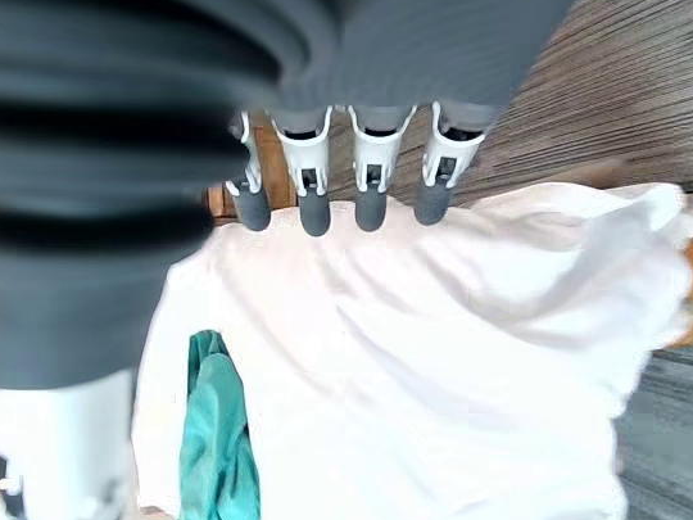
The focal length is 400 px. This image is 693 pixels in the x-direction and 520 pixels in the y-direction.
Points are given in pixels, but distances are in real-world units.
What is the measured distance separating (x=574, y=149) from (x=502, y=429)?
0.562 m

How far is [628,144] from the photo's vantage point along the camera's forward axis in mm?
635

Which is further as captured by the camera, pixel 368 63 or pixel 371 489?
pixel 371 489

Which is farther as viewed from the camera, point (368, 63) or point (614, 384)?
point (614, 384)

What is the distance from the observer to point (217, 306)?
20.54 inches

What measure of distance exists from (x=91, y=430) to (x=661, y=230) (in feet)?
1.337

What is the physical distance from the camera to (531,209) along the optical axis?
0.332m

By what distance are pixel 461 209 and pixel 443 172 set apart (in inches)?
8.80

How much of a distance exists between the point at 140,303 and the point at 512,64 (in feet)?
0.254

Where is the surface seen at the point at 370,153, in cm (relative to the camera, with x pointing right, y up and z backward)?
(0.8, 3.6, -14.2)

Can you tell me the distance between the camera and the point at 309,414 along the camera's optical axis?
1.141ft

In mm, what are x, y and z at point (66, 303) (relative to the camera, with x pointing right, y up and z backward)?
(-42, -7, -58)

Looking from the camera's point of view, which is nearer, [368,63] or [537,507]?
[368,63]

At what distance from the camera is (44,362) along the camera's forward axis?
0.062 m

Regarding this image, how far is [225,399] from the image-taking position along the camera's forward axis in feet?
1.597

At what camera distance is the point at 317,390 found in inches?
13.51

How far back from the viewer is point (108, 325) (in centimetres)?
6.6
